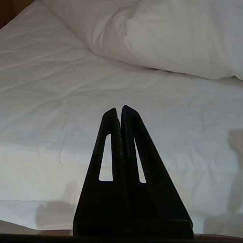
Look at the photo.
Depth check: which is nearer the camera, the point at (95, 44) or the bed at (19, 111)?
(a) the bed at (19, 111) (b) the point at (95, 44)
a

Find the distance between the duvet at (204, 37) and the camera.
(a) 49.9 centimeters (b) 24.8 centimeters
a

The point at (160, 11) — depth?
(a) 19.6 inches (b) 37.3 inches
a

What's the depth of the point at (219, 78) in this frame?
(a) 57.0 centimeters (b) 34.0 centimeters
a

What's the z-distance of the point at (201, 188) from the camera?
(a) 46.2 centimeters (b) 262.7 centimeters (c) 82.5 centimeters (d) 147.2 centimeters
a

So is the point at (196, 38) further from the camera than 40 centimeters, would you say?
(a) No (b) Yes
b

